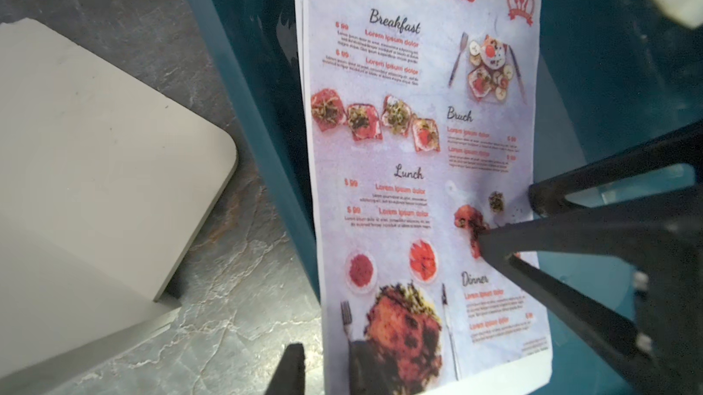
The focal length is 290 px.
what's the in-plane offset to the top SPECIAL MENU sheet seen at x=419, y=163 from the tool tip's line
Roughly is fine. 0.05 m to the right and 0.03 m up.
How far must the jaws travel forward to reach the level of the top SPECIAL MENU sheet? Roughly is fine. 0.08 m.
